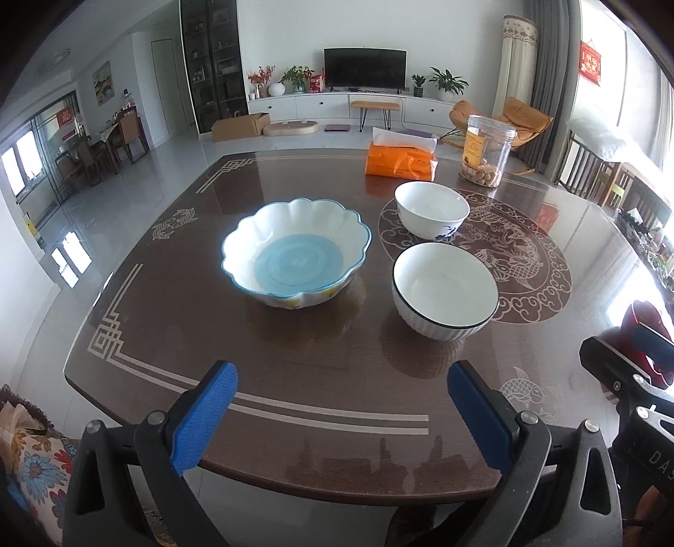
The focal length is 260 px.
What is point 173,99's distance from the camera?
2734 mm

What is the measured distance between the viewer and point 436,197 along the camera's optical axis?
37.8 cm

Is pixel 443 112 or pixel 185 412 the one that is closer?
pixel 185 412

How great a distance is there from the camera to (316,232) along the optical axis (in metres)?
0.36

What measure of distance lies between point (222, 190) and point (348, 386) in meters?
0.49

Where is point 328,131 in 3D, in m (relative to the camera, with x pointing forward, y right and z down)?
(2.302, -0.128, -1.629)

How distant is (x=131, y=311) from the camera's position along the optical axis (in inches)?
11.50

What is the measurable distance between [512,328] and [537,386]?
0.08 meters

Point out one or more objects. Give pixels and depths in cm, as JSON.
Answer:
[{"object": "brown table", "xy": [295, 358], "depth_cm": 25.5}, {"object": "orange tissue pack", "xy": [400, 162], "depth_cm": 48.0}]

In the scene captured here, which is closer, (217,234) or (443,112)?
(217,234)

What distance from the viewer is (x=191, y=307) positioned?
0.975 feet

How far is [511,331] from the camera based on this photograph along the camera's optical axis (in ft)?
0.87

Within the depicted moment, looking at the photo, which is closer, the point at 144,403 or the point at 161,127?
the point at 144,403

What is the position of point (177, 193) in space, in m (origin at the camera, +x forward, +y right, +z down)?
(1.719, -1.343, -0.794)

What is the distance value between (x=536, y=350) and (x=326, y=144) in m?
2.29

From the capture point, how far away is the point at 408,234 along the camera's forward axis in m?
0.38

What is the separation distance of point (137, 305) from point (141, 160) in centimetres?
413.3

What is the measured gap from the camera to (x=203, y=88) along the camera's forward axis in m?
2.12
